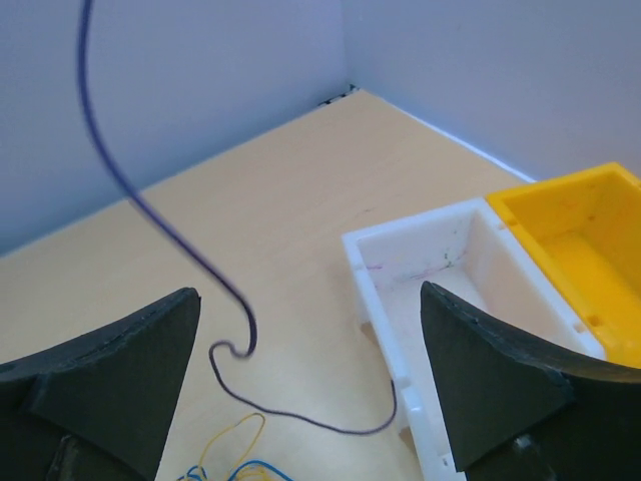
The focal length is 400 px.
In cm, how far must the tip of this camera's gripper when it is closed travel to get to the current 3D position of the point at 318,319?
20.9

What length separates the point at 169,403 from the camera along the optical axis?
0.393 feet

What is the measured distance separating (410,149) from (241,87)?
0.252 meters

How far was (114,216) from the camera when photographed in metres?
0.481

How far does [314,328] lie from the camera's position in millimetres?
347

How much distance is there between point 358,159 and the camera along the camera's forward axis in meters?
0.498

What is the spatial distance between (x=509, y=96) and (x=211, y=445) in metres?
0.429

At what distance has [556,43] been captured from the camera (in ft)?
1.128

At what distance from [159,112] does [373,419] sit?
0.450 m

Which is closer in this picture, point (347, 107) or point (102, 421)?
point (102, 421)

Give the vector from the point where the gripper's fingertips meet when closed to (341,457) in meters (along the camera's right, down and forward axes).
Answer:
(0.018, 0.131, 0.127)

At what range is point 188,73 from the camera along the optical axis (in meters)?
0.505

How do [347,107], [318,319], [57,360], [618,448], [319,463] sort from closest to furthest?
[618,448] < [57,360] < [319,463] < [318,319] < [347,107]

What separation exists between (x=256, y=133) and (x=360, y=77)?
18.5 cm

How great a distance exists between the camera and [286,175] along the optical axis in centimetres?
49.3

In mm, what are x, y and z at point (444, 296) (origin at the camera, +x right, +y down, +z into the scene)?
(39, 17, 126)

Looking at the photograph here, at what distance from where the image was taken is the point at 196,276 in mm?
402

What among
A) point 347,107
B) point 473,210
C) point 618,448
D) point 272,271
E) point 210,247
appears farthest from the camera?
point 347,107

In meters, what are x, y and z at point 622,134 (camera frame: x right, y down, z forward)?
(0.256, -0.092, 0.333)

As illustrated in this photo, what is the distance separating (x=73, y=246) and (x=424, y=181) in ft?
1.354

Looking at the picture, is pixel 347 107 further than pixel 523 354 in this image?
Yes

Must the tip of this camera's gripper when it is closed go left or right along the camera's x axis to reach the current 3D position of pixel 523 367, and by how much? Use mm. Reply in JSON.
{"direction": "right", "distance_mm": 43}

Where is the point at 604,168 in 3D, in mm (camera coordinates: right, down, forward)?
(233, -61, 323)

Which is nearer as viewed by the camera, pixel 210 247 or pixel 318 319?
pixel 318 319

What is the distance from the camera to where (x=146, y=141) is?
0.526 m

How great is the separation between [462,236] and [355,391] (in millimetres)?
154

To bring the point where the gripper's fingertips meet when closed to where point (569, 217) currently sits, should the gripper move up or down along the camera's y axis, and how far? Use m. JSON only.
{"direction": "up", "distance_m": 0.042}
